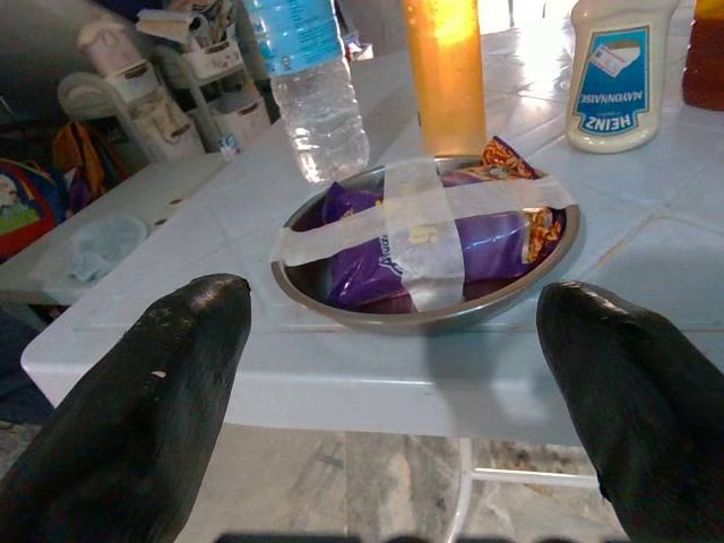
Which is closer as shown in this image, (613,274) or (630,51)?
(613,274)

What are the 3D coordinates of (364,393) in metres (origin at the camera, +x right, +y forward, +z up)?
(0.000, 0.210, -0.057)

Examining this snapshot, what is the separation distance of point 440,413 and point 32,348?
273mm

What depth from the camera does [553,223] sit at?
0.219 meters

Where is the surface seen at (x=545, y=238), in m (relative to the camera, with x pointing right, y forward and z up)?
(0.085, 0.215, 0.015)

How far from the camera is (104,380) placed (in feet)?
0.199

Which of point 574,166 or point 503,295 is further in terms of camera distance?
point 574,166

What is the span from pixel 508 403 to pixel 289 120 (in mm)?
276

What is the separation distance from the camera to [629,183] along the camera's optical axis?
0.928 ft

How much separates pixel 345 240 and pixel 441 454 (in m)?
0.780

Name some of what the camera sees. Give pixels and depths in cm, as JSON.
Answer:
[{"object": "round metal bowl", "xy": [303, 278], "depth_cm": 24.3}]

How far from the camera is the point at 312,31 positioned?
0.329 metres

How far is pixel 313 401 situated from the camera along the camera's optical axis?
22.2cm

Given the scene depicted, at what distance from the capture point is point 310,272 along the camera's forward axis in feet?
0.811

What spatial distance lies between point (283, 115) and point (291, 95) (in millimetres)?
21

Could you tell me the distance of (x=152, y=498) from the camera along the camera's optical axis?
0.060 metres

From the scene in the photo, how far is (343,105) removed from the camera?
36.9 cm
